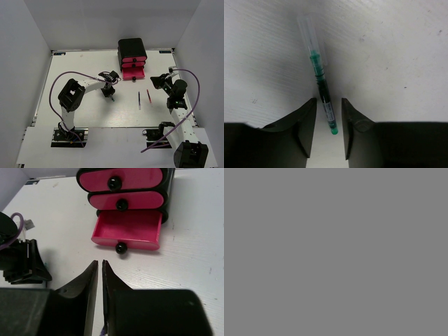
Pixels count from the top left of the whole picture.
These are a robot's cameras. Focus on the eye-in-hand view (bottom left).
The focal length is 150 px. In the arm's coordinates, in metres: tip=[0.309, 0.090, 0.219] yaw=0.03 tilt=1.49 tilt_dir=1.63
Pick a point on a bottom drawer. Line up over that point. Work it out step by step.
Bottom drawer: pixel (131, 226)
Spot straight below the gripper: (136, 307)
Offset right in the image ~ 0.010 m (as if seen from straight overhead; perspective puts the point's pixel left of the landing spot)
Offset up in the image ~ 0.211 m
Image right, in the arm's axes = (cos(yaw), sin(yaw)) = (cos(0.03), sin(0.03)) = (1.000, 0.030)
Image up, in the arm's axes = (-sin(yaw), cos(yaw)) = (-0.030, 1.000)
Move = offset right * image right + offset up * image up = 0.010 * (1.000, 0.030) + 0.211 * (-0.030, 1.000) = (0.004, 0.211) m
New position = tip + move = (0.309, 0.090) + (0.004, 0.211) = (0.313, 0.301) m
Distance to move = sqrt(0.004**2 + 0.211**2) = 0.211 m
Lined up before moving (within 0.02 m)? 0.211 >= 0.02, so no
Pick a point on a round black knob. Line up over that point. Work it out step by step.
Round black knob: pixel (114, 182)
Spot straight below the gripper: (136, 307)
Offset right in the image ~ 0.007 m (as if seen from straight overhead; perspective puts the point's pixel left of the landing spot)
Offset up in the image ~ 0.201 m
Image right, in the arm's axes = (cos(yaw), sin(yaw)) = (cos(0.03), sin(0.03)) = (1.000, 0.030)
Image up, in the arm's axes = (-sin(yaw), cos(yaw)) = (-0.030, 1.000)
Move = offset right * image right + offset up * image up = 0.007 * (1.000, 0.030) + 0.201 * (-0.030, 1.000) = (0.001, 0.201) m
New position = tip + move = (0.309, 0.090) + (0.001, 0.201) = (0.310, 0.291) m
Distance to move = sqrt(0.001**2 + 0.201**2) = 0.201 m
Lined up before moving (within 0.02 m)? 0.201 >= 0.02, so no
